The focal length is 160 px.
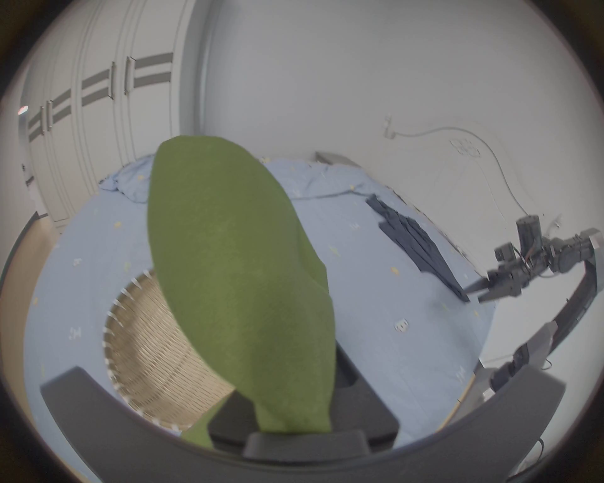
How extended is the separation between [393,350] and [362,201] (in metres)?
0.770

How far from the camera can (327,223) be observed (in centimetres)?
63.0

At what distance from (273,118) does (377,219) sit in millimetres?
1321

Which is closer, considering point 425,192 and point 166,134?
point 166,134

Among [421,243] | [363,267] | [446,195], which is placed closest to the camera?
[363,267]

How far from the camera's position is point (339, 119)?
1.460 m

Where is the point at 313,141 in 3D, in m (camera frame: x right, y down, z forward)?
(0.117, -1.059, 1.554)

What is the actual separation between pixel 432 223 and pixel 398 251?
61.4 cm

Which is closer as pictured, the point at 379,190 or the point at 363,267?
the point at 363,267

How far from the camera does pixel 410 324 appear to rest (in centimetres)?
36.6

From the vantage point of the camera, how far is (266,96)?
1112mm

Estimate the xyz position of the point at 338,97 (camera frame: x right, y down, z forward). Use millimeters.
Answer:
(364, -1448, 1279)

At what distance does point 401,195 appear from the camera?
44.94 inches

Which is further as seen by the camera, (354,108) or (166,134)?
(354,108)

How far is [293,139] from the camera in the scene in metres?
1.486

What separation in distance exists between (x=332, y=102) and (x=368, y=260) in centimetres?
166.1

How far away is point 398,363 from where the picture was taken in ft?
0.933

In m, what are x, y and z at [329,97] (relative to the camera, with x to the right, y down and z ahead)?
(0.270, -1.424, 1.263)

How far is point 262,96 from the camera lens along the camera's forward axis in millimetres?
1103

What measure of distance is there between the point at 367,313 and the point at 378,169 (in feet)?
4.411

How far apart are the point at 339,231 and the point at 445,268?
1.751 feet

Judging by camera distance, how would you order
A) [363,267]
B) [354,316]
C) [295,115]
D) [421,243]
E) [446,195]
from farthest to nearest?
[295,115], [446,195], [421,243], [363,267], [354,316]

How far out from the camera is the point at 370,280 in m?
0.460
